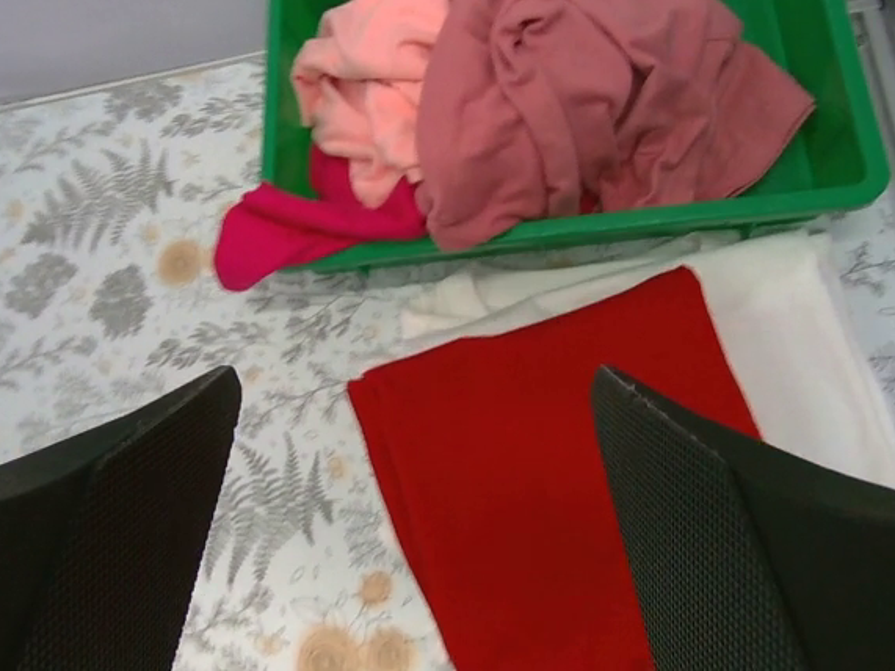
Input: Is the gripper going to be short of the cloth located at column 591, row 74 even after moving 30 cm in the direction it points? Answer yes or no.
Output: no
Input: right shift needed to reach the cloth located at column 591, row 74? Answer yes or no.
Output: yes
